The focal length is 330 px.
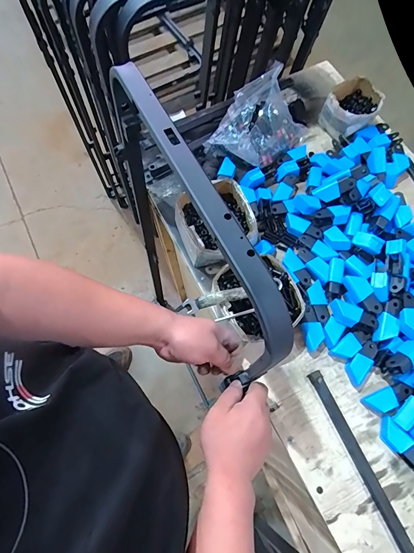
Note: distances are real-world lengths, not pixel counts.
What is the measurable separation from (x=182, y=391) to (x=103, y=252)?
72.1 centimetres

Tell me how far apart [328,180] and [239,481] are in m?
0.614

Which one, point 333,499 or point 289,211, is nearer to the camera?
point 333,499

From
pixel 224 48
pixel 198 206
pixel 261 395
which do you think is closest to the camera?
pixel 198 206

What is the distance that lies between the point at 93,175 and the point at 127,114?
120.6cm

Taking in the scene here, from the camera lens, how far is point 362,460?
55.6 centimetres

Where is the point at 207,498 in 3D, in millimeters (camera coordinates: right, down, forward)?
(1, 236, 350)

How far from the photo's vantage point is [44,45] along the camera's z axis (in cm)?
80.7

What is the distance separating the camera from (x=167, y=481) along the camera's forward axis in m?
0.309

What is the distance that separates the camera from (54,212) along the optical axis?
5.381 ft

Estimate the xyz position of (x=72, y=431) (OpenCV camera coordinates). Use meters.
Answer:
(-0.106, 0.121, 0.259)

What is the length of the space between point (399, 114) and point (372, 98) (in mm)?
1587

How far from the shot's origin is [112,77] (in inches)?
19.45

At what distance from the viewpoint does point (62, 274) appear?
0.379 meters

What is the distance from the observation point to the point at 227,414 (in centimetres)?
40.6

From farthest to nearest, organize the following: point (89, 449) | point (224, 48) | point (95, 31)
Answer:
point (224, 48) → point (95, 31) → point (89, 449)

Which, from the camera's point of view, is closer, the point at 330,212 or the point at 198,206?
the point at 198,206

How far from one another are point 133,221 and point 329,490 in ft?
4.589

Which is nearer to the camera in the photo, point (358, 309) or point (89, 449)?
point (89, 449)

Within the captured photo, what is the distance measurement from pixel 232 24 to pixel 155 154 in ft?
1.614

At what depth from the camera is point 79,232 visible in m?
1.589

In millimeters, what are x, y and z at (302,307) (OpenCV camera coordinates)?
(166, 53, 574)

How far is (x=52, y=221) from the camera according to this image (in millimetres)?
1624
